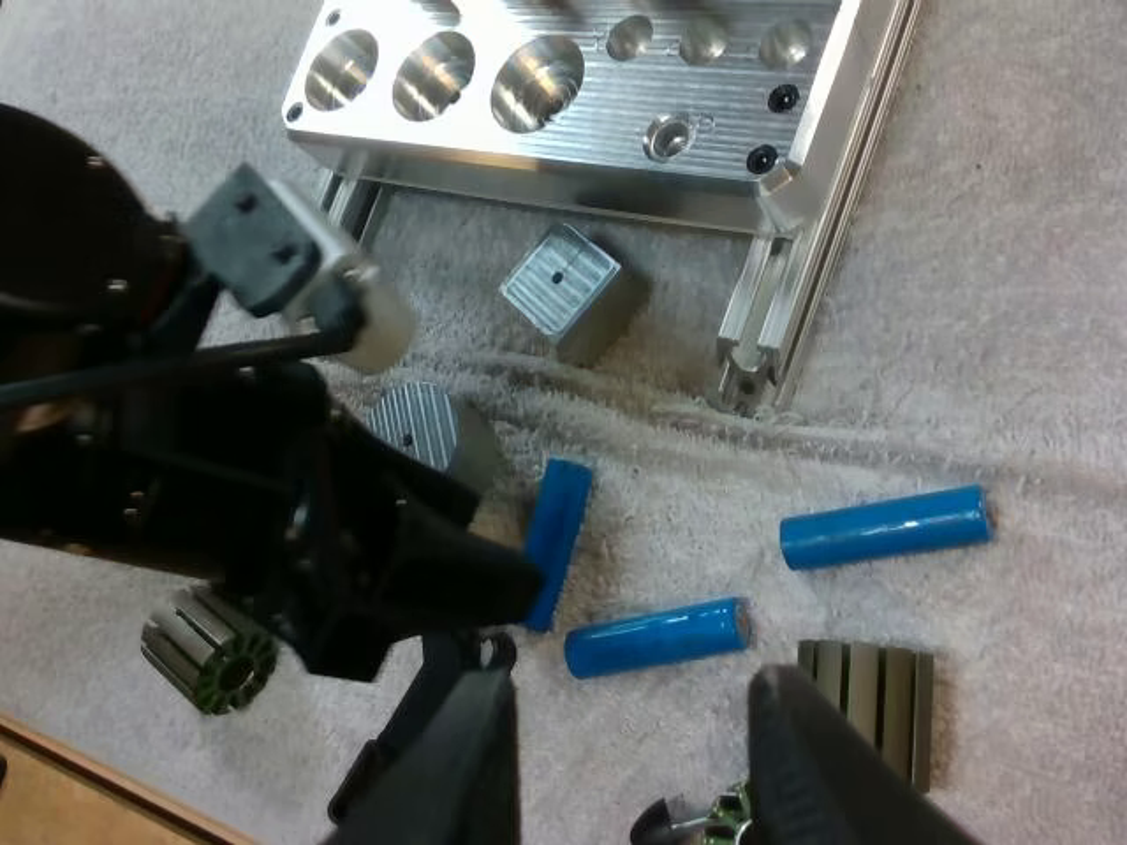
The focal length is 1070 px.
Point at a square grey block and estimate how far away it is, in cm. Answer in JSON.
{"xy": [573, 291], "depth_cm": 40.9}
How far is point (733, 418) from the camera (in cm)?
39.0
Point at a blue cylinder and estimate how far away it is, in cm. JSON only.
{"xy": [937, 520], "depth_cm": 33.6}
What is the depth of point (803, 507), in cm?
37.3
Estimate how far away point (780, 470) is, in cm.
37.9
